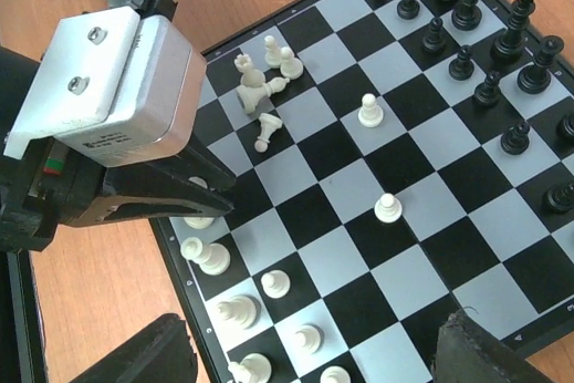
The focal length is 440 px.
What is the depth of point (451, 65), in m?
0.28
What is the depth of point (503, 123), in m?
0.26
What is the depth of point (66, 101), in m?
0.13
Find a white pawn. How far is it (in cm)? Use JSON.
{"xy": [369, 115], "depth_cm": 27.0}
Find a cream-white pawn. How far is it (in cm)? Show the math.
Location: (291, 65)
Endpoints: (291, 50), (291, 79)
Size in pixels = 79 - 50 = 29 px
Real size ≈ 2.0 cm
Depth = focal length · real size / size in pixels = 440 · 2.0 / 29 = 30.3 cm
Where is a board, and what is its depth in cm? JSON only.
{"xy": [476, 246], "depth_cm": 24.2}
